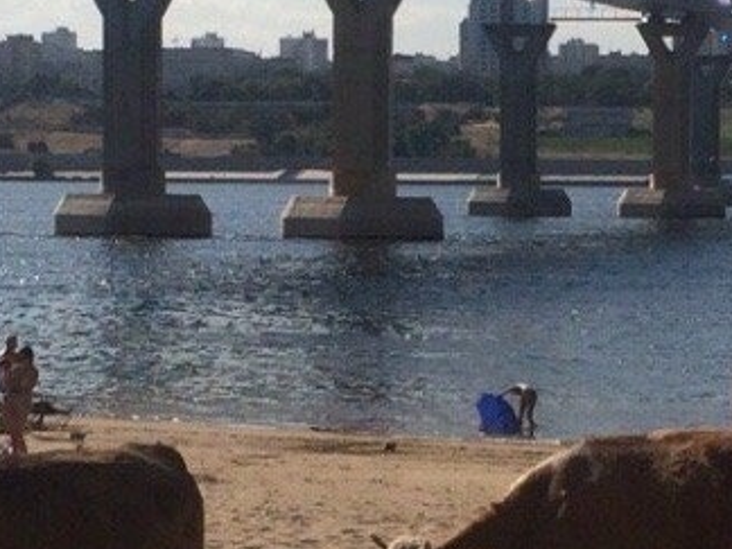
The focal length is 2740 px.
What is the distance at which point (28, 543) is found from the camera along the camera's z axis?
424 inches

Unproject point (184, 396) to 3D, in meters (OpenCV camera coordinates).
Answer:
(-3.07, 2.07, 46.46)

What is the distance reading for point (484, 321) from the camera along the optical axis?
67147mm

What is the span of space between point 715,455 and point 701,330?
5484 centimetres

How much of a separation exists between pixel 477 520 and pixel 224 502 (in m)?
11.7

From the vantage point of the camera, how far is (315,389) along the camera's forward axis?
159 feet

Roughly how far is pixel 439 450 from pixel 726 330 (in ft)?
108

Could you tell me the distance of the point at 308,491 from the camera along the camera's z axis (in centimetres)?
2477

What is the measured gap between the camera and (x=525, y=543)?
35.4ft

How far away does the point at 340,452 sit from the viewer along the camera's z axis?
32424 mm

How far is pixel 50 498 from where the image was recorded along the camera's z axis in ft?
35.6

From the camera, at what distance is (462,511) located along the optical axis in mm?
23214

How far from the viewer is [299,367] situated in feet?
175

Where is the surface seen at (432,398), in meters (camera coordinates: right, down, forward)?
(1.13, 2.12, 46.61)

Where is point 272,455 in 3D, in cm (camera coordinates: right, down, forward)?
(-107, 207, 3132)
